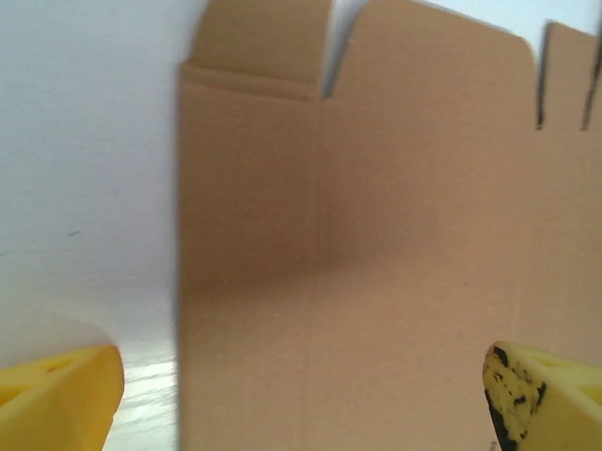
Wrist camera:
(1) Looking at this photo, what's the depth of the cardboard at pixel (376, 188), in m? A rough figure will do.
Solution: Around 0.12 m.
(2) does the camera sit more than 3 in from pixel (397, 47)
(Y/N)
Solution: Y.
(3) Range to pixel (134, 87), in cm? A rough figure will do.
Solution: Around 8 cm.
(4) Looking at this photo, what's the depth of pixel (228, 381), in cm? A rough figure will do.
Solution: Around 11 cm.
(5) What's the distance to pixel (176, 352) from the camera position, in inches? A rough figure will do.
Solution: Around 4 in.
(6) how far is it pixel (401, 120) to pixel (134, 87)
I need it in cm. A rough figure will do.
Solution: Around 8 cm.
